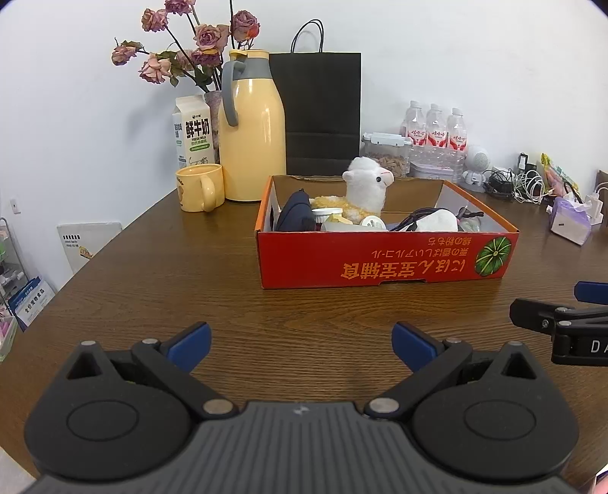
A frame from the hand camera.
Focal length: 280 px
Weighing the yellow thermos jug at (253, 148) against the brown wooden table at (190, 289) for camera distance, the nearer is the brown wooden table.
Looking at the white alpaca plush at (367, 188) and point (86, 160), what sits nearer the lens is the white alpaca plush at (367, 188).
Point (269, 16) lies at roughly 556 mm from the camera.
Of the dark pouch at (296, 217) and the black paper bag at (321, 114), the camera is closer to the dark pouch.
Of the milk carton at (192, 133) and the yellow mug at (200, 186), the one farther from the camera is the milk carton.
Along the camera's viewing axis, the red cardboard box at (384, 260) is 294 mm out.
